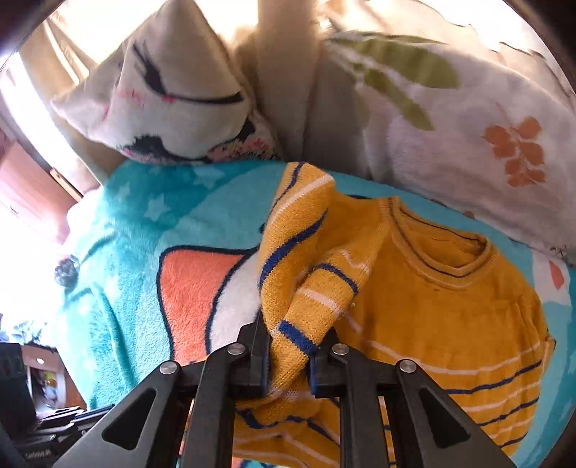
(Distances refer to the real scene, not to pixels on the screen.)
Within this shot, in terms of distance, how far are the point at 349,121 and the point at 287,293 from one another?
0.261m

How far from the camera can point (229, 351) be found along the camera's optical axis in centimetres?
7.4

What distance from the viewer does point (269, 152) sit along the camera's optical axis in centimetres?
32.0

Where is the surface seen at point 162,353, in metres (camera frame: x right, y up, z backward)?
(-0.145, -0.126, -0.213)

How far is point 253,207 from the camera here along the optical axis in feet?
0.905

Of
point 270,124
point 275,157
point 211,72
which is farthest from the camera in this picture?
point 275,157

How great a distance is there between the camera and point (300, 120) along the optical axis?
0.936 ft

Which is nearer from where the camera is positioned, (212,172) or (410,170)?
(410,170)

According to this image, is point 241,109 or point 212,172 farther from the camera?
point 212,172

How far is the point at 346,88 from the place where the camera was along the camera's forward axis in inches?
8.07

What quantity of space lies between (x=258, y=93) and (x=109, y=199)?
0.390 metres

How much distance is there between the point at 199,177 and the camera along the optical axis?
12.73 inches

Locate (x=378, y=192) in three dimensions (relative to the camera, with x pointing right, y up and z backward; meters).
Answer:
(0.115, 0.068, -0.248)

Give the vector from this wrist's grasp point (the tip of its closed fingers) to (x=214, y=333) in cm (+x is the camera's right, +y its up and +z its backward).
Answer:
(-7.5, -5.4, -8.5)

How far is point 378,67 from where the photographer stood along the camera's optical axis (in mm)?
129

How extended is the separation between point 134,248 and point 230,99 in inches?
10.23

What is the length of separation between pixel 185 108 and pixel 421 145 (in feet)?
0.860

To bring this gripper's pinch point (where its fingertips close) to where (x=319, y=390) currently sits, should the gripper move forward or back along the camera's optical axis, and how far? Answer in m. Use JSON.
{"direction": "back", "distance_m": 0.067}

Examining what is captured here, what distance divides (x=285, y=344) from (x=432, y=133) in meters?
0.220

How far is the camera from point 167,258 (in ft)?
0.886

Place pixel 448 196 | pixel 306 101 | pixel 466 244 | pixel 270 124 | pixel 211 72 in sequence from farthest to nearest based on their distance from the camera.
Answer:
pixel 270 124 → pixel 306 101 → pixel 448 196 → pixel 466 244 → pixel 211 72

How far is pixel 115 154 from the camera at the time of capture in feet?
1.388

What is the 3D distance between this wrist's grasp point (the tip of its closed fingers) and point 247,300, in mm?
105

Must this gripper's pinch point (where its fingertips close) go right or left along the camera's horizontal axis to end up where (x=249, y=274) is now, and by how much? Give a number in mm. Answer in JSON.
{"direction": "left", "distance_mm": 39}

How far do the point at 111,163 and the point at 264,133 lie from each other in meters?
0.454

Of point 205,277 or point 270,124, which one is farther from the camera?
point 270,124

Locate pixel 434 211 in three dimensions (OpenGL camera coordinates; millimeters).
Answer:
(181, 44, -222)
